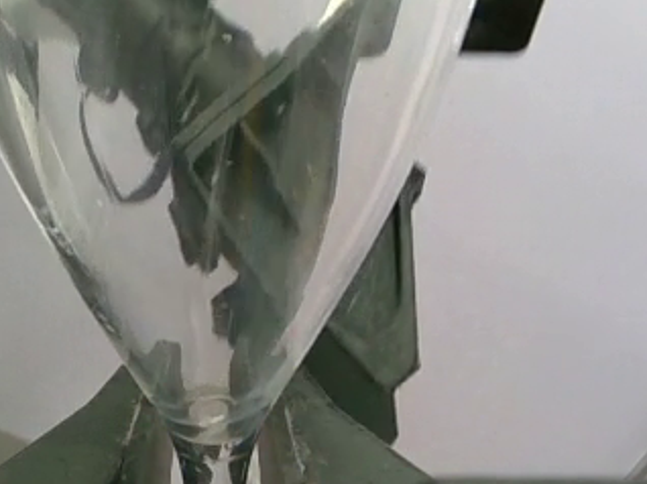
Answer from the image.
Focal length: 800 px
- Tell me the distance between point (167, 407) and point (456, 399).
1: 303 millimeters
2: 770 millimeters
3: 483 millimeters
4: 1226 millimeters
- 2
- From this vantage point, how far off is point (167, 407)?
1: 53 millimeters
2: 101 millimeters
3: 28 millimeters
4: 190 millimeters
- 2
- Let me know the depth of point (505, 340).
1: 1719 millimeters
2: 7363 millimeters
3: 3558 millimeters
4: 831 millimeters
- 4
- What depth does the camera see point (92, 472) at?
1: 48 millimeters
2: 17 millimeters
3: 29 millimeters
4: 81 millimeters
- 4
- Judging by depth only, is point (550, 177) nearer to the viewer than point (64, 173)?
1: Yes
2: No
- 2
- Report the depth value at point (456, 399).
1: 841 millimeters
2: 587 millimeters
- 1
- Where along the depth axis is point (430, 340), counting from the camera?
1: 812 millimeters
2: 1541 millimeters
- 1
- Taking depth into account, what's the distance between point (505, 340) and point (92, 472)?
1: 781 millimeters
2: 1666 millimeters
- 1
